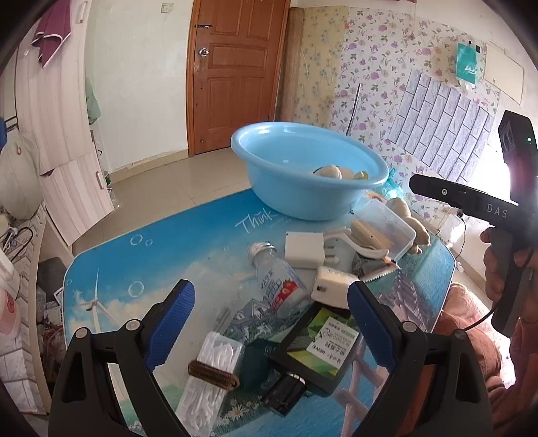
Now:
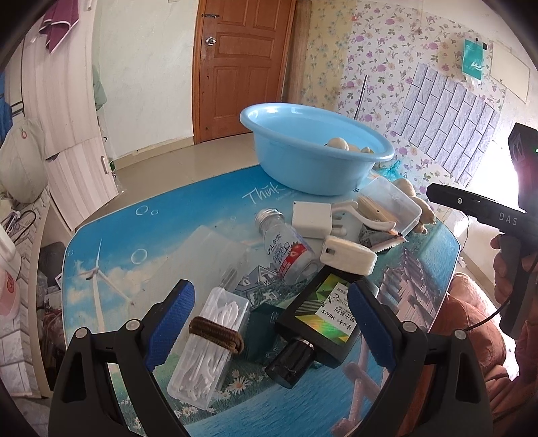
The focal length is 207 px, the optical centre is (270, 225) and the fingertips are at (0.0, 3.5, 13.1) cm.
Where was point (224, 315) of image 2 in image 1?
[220, 355]
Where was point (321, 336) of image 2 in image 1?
[311, 371]
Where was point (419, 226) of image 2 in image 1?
[414, 248]
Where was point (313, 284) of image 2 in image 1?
[305, 319]
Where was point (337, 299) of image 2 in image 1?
[328, 334]
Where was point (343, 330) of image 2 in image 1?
[332, 364]
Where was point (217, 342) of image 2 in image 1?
[214, 383]
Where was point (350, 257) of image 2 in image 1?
[340, 294]
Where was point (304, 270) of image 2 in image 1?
[297, 304]
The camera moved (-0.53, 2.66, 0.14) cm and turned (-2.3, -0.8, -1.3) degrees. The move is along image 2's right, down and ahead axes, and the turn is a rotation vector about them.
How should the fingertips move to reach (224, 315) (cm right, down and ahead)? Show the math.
Match in image 1: (220, 355)
Lens distortion: too large to triangulate
Estimated depth: about 11.4 cm
Right of the camera: about -2.7 cm
Down from the camera: about 5.4 cm
Offset = (right, down, depth) - fingertips = (-2.7, 5.4, 11.4) - (0.0, 3.5, 13.1) = (-2.7, 1.9, -1.7) cm
Between the fingers? maybe
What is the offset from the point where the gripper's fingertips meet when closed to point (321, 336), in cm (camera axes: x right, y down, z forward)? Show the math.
Match in image 1: (311, 371)
Lens distortion: too large to triangulate
Estimated depth: about 12.6 cm
Right of the camera: about 3.6 cm
Down from the camera: about 7.7 cm
Offset = (right, down, depth) - fingertips = (3.6, 7.7, 12.6) - (0.0, 3.5, 13.1) = (3.6, 4.2, -0.5) cm
Between the fingers? no
